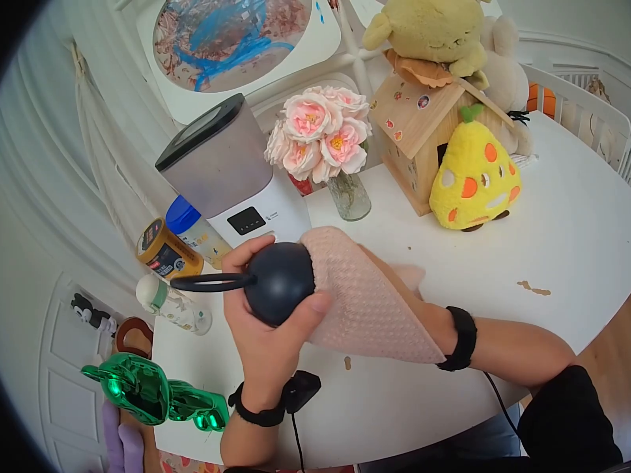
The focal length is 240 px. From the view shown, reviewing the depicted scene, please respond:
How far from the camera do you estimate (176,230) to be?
48.2 cm

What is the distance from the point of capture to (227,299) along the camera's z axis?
0.196m

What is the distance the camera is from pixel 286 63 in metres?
0.419

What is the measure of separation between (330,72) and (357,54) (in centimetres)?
8.3

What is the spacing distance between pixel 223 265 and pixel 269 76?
0.438 meters

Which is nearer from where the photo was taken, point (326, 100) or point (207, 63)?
point (326, 100)

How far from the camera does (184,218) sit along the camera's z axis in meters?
0.464

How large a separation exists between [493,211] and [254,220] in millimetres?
436

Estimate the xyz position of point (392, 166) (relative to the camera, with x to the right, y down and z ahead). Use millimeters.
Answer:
(180, -165, 537)

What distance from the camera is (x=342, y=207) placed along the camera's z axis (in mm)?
497

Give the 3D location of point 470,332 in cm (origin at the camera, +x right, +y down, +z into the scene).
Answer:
(13.9, 9.0, 17.8)

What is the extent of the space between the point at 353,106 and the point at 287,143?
11.7 cm

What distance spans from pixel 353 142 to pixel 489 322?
12.10 inches

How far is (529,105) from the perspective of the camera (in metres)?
0.535

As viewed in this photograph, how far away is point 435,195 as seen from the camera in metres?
0.372

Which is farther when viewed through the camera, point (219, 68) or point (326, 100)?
point (219, 68)

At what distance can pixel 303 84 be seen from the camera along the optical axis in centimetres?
50.3

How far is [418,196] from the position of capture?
442 mm

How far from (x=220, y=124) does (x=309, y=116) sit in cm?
13.6

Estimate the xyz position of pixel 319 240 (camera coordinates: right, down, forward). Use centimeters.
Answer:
(0.3, 0.3, 19.8)
